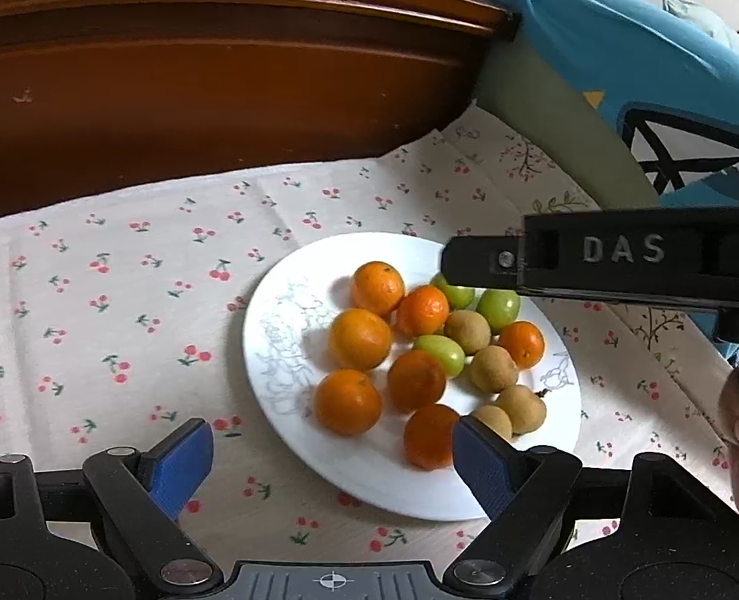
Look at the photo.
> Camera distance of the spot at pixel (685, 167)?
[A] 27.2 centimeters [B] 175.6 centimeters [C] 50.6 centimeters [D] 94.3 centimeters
A
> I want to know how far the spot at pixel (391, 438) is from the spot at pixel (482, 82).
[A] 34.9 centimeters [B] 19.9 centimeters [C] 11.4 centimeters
A
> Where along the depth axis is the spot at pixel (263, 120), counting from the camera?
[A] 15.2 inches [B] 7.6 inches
A
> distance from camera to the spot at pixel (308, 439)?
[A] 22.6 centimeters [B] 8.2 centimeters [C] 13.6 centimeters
A
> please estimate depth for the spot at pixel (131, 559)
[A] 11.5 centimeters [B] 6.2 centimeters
B
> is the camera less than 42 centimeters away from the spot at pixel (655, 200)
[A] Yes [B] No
A
